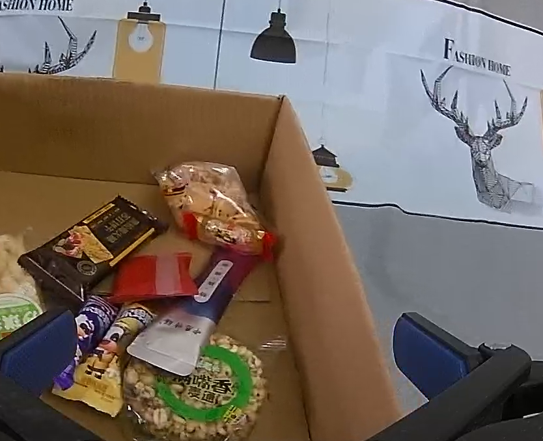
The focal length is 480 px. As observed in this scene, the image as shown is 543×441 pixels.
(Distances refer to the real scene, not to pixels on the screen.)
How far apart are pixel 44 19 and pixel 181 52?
181 millimetres

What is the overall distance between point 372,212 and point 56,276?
33.4 cm

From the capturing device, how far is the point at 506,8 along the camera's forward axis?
60.9 cm

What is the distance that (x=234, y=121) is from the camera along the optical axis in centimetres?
40.6

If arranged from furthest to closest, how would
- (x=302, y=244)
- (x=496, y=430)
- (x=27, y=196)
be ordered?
1. (x=27, y=196)
2. (x=302, y=244)
3. (x=496, y=430)

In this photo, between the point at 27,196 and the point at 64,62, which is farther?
the point at 64,62

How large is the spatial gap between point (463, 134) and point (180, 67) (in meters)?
0.38

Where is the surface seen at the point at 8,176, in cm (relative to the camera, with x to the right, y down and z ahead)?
(-24.0, -3.9, 40.0)

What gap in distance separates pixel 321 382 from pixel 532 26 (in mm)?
640

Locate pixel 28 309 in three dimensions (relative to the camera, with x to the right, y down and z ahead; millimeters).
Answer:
(-150, 57, 273)

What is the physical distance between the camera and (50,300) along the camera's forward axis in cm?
29.3

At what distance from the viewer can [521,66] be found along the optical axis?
63.0 centimetres

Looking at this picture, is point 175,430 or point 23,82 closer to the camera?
point 175,430

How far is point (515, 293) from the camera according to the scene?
1.496 feet

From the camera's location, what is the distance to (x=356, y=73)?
0.59 m

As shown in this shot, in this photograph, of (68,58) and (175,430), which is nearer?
(175,430)

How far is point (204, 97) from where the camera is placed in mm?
385

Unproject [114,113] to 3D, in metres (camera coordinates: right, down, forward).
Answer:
(-0.129, -0.089, 0.383)

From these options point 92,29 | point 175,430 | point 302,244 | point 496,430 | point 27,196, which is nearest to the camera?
point 496,430

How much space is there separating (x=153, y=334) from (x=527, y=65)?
648 mm

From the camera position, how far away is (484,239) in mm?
518

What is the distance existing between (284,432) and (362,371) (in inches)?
3.40

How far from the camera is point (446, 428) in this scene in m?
0.07
